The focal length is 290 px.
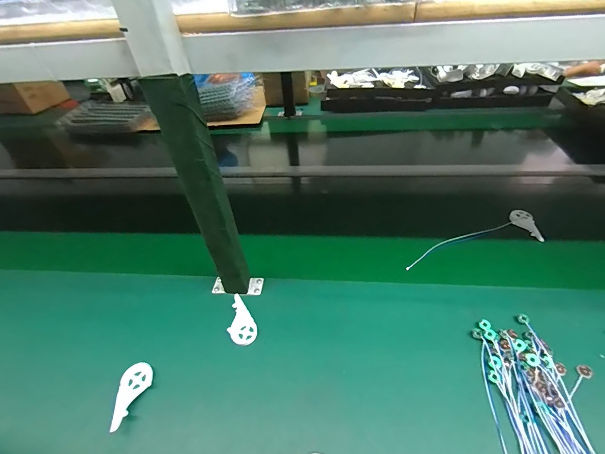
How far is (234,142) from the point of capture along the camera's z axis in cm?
134.9

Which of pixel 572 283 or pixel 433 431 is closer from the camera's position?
pixel 433 431

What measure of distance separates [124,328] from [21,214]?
142.0cm

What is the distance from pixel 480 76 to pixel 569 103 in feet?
1.089

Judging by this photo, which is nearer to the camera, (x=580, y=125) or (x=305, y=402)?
(x=305, y=402)

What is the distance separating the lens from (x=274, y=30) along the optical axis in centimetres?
31.0

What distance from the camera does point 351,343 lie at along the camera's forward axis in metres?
0.490

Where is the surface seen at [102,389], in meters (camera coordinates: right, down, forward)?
(-0.317, 0.257, 0.460)

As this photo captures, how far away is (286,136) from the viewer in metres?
1.376

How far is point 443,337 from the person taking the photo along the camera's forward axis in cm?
48.3

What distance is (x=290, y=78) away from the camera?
1.138 m

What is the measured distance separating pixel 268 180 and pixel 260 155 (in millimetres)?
153

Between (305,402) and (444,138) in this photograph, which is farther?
(444,138)

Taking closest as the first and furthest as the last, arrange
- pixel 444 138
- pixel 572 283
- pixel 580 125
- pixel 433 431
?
pixel 433 431
pixel 572 283
pixel 580 125
pixel 444 138

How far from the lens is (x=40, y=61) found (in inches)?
13.78

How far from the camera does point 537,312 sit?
0.519 meters

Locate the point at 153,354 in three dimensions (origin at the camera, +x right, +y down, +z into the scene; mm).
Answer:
(-254, 218, 495)

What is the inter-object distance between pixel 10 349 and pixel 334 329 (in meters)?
0.584

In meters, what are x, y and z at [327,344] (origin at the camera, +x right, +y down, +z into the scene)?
(0.043, 0.200, 0.495)

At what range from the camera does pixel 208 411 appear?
434 millimetres

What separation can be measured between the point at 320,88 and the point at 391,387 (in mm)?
1297

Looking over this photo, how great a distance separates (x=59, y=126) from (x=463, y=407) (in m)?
1.595

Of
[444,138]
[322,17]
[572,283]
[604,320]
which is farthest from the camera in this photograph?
[444,138]
